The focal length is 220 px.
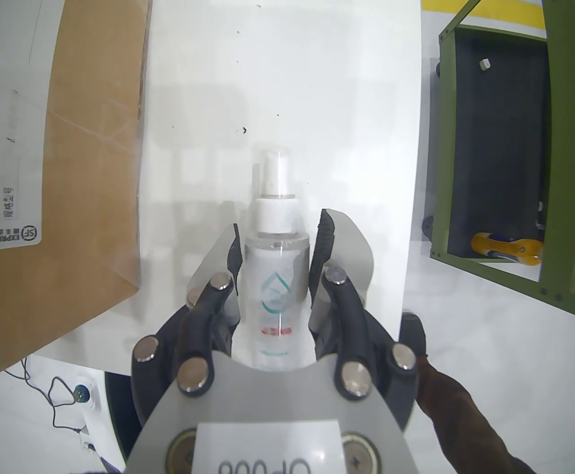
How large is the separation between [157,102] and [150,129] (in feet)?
0.068

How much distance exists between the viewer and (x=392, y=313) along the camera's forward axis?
153 mm

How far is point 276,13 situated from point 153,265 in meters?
0.211

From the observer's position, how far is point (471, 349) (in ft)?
2.461

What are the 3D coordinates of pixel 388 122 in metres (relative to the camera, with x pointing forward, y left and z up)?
(0.145, -0.076, 0.073)

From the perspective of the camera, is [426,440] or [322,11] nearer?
[322,11]

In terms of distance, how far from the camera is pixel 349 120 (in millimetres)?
148

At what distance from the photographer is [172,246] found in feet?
0.545

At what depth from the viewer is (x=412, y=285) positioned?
757 mm

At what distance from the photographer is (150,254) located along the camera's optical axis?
0.554 ft

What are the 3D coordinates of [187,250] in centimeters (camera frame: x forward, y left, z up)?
(16.5, 7.0, -1.7)

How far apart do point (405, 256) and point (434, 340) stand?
2.926 feet

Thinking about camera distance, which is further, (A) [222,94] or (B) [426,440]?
(B) [426,440]

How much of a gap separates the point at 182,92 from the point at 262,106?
0.199ft

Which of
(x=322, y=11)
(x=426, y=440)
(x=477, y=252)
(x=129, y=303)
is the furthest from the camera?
(x=426, y=440)

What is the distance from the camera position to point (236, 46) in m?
0.152

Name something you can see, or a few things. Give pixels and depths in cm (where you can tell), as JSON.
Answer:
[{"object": "green metal cart", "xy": [494, 148], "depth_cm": 57.4}, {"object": "white spray bottle", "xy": [276, 278]}]

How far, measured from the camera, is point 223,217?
6.36 inches
